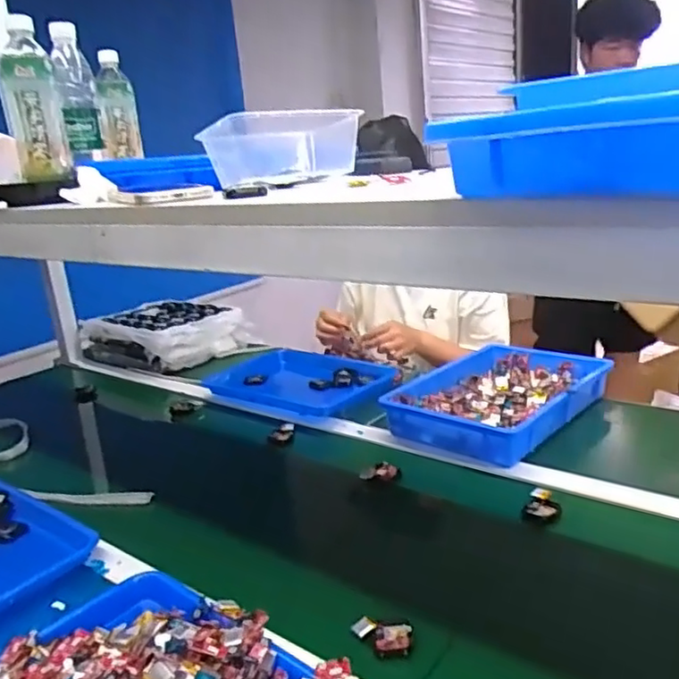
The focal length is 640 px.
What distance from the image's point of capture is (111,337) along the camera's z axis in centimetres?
145.3

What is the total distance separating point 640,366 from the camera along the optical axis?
82.24 inches

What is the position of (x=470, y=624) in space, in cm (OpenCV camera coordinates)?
(15.2, 33.0, 74.2)

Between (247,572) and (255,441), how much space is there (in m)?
0.197

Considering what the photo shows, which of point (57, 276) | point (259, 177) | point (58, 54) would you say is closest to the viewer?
point (259, 177)

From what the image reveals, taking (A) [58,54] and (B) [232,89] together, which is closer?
(A) [58,54]

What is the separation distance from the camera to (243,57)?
94.31 inches

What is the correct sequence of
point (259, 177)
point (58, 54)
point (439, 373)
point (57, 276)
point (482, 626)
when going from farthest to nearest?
point (57, 276) → point (439, 373) → point (58, 54) → point (482, 626) → point (259, 177)

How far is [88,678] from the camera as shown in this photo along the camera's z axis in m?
0.486

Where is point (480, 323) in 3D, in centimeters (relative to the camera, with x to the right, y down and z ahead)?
(28.3, -3.1, 128.6)

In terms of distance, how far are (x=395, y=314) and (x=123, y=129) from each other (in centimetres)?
64.2

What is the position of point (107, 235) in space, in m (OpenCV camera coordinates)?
(-0.219, -0.098, 0.608)

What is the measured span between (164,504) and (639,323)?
1120 millimetres

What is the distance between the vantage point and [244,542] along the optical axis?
98.4 centimetres

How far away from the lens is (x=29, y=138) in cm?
75.9

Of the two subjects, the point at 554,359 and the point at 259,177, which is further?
the point at 554,359

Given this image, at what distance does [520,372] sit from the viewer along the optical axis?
115.7 cm

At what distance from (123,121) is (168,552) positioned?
65.8 cm

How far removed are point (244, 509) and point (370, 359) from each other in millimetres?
461

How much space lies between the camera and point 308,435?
104.4cm

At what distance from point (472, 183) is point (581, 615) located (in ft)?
1.933

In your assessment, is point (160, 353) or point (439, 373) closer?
point (439, 373)

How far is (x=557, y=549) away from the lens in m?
0.751
